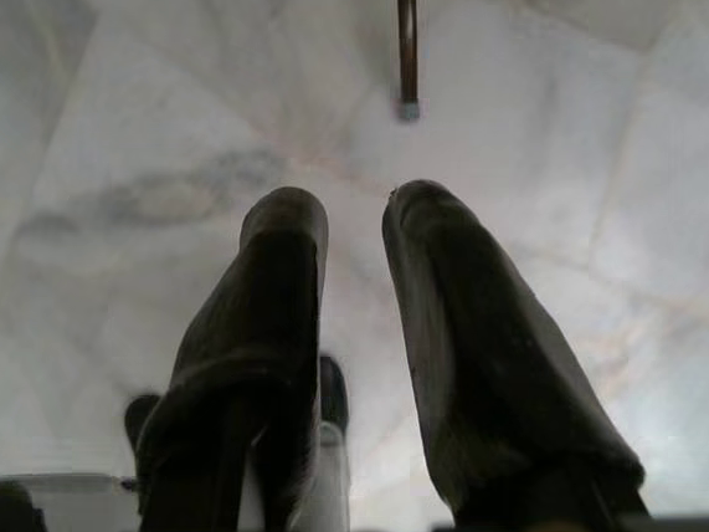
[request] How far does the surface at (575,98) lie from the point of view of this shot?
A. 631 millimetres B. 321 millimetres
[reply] A
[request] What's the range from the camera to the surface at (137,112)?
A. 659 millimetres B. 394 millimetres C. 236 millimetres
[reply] A
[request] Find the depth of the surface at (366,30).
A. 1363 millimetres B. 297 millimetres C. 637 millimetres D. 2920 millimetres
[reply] C
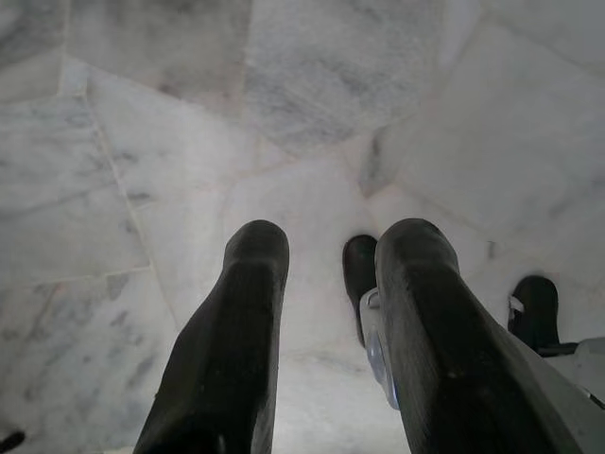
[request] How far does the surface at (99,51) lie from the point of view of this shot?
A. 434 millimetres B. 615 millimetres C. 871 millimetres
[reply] B
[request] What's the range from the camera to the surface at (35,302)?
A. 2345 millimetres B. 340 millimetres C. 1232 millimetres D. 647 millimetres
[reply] D
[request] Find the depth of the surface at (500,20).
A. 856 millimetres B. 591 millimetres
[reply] B
